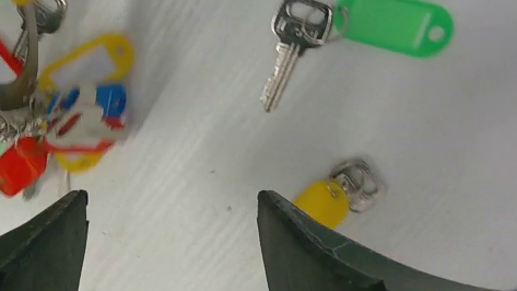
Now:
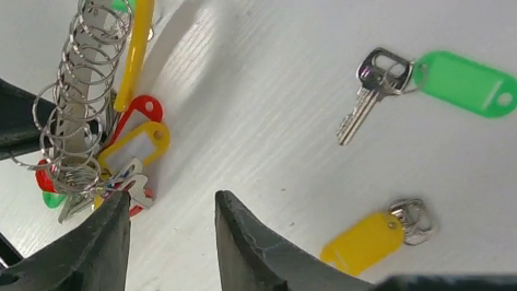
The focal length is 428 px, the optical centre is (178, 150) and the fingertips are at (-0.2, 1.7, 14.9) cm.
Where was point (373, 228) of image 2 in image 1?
[315, 200]
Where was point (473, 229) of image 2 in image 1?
[422, 183]
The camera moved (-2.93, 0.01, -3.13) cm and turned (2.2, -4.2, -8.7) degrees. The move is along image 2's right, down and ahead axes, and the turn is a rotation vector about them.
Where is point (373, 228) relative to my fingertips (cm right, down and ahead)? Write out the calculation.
In image 1: (315, 200)
Lens distortion: small
With the camera's turn undone = (315, 200) rotated by (-2.2, 4.2, 8.7) degrees = (341, 242)
Shift in x = 341 - 373 = -32 px
Pixels from centre = 341 - 178 = 163 px
Depth = (focal length * move right - pixels from centre * move ahead) / shift = (428 * (-2.93) - 163 * (-3.13)) / (-32) = (-1254.04 - (-510.19)) / (-32) = -743.85 / (-32) = 23.2 cm
Right of the camera = (x - centre x) * depth / focal length = (373 - 178) * 23.2 / 428 = 10.6 cm
Down from the camera = (y - centre y) * depth / focal length = (228 - 150) * 23.2 / 428 = 4.2 cm
Offset = (right, down, depth) - fingertips = (10.6, 4.2, 23.2) - (-0.2, 1.7, 14.9) = (10.8, 2.5, 8.3) cm
Between the fingers? no
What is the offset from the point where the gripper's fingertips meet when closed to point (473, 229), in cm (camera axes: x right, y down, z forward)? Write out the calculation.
In image 1: (422, 183)
Lens distortion: small, but the parallax is too slight for a reliable depth
Depth by eye ≈ 21.4 cm
Right of the camera ≈ 15.0 cm
Down from the camera ≈ 4.0 cm
Offset = (right, down, depth) - fingertips = (15.0, 4.0, 21.4) - (-0.2, 1.7, 14.9) = (15.2, 2.3, 6.5) cm
Between the fingers? no
